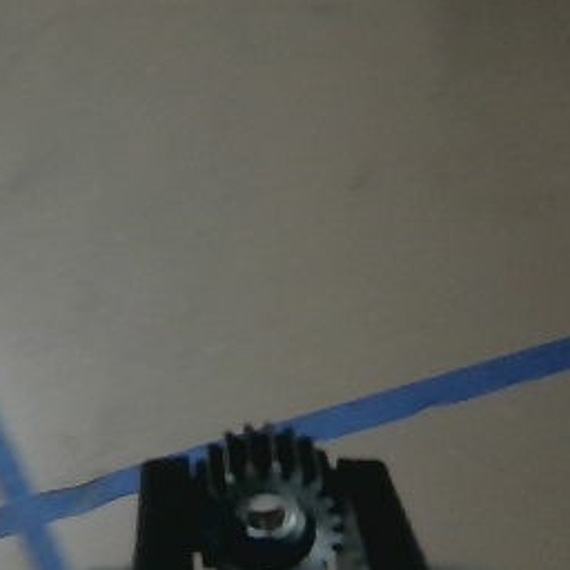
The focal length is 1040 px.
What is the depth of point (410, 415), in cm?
29.9
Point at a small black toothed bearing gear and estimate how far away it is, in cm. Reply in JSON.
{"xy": [268, 497], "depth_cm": 14.1}
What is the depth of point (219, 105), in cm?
27.7
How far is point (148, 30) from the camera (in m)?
0.272
